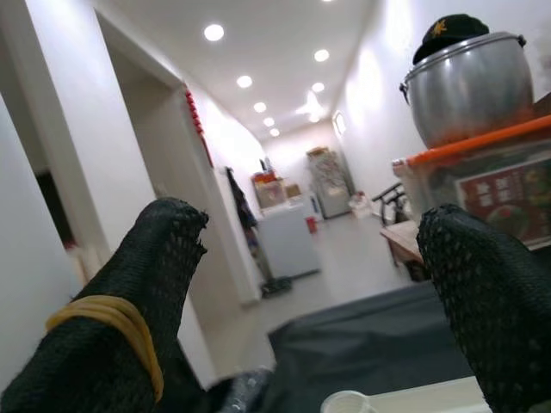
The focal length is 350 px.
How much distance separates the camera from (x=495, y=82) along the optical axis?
2.791ft

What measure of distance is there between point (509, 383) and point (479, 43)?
101.3 cm

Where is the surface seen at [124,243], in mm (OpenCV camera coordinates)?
(-33, 9, 74)

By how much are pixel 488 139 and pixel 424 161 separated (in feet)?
0.48

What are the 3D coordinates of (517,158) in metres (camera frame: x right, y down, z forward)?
(0.567, -0.100, 0.815)

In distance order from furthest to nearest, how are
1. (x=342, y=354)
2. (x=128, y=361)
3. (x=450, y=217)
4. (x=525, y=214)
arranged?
(x=525, y=214) > (x=342, y=354) > (x=450, y=217) > (x=128, y=361)

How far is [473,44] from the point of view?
0.86m

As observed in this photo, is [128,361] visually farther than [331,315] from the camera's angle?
No

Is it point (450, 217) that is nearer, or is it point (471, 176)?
point (450, 217)

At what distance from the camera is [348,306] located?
30.99 inches

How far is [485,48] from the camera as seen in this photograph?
2.809ft

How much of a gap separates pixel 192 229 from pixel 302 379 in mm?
549

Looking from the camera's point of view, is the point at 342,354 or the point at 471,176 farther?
the point at 471,176

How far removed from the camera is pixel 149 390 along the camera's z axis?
0.06 meters

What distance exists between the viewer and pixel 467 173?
0.83m

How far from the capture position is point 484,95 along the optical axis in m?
0.85

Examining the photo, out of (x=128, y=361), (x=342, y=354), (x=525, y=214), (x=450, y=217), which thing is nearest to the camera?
(x=128, y=361)

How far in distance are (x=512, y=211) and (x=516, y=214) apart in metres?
0.01

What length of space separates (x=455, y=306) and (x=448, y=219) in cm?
2.1

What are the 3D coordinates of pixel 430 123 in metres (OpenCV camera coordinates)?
(0.411, -0.209, 0.931)

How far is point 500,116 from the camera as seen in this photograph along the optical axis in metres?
0.86

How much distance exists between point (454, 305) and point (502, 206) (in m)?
0.89

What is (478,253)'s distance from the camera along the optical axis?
73 millimetres
